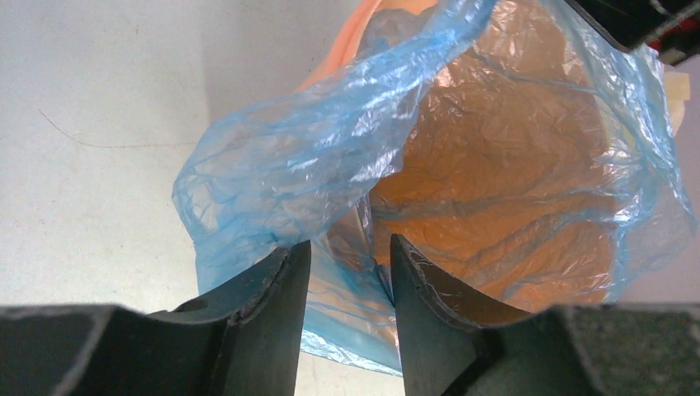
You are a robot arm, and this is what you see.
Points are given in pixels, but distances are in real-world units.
The straight-line distance between the spot at pixel (x=568, y=92) and the spot at pixel (x=142, y=309) is 38.0 centimetres.
The depth of the spot at pixel (x=568, y=92) minus the depth of the spot at pixel (x=300, y=196) comes out to 12.7 centimetres.
The spot at pixel (x=323, y=208) and the spot at pixel (x=549, y=262) differ in depth, and the closer of them is the spot at pixel (x=323, y=208).
For the spot at pixel (x=629, y=40) versus the spot at pixel (x=142, y=309), closer to the camera is the spot at pixel (x=629, y=40).
Taking depth into account, the spot at pixel (x=300, y=196) and the spot at pixel (x=629, y=40) are 17.5 centimetres apart.
